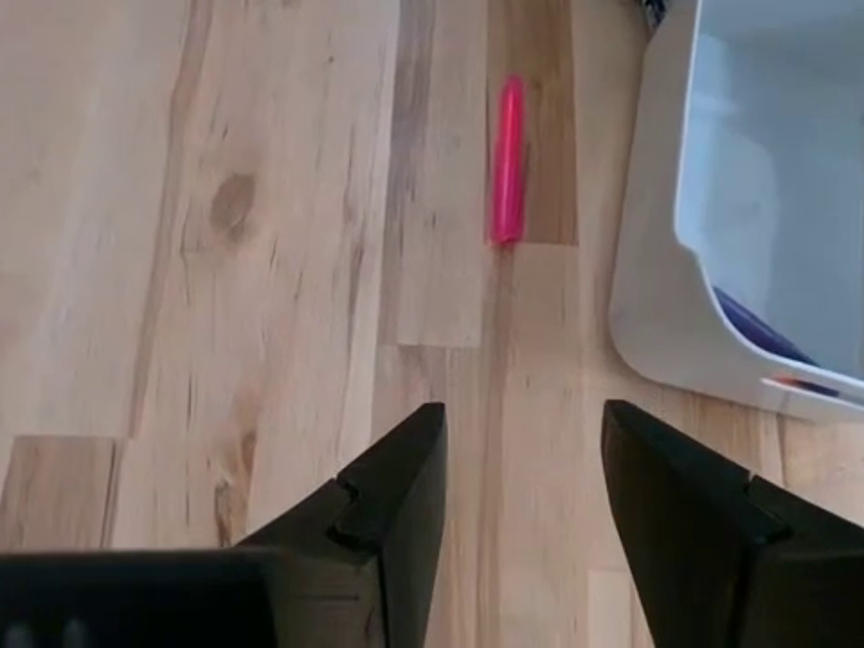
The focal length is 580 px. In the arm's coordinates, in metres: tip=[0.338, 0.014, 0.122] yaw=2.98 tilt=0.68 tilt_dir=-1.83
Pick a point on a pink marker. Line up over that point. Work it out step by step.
Pink marker: pixel (508, 161)
Spot straight below the gripper: (477, 472)
Offset right in the image: about 0.014 m
Offset up in the image: about 0.139 m
Image right, in the arm's axes = (cos(yaw), sin(yaw)) = (cos(2.98), sin(2.98)) = (-0.987, 0.161)
Image up, in the arm's axes = (-sin(yaw), cos(yaw)) = (-0.161, -0.987)
Move = offset right * image right + offset up * image up = 0.014 * (-0.987, 0.161) + 0.139 * (-0.161, -0.987) = (-0.036, -0.135) m
Target = tip + move = (0.338, 0.014) + (-0.036, -0.135) = (0.302, -0.121) m
Distance to move = sqrt((-0.036)^2 + (-0.135)^2) = 0.140 m
Lined up to begin with (within 0.02 m)? 0.140 >= 0.02, so no
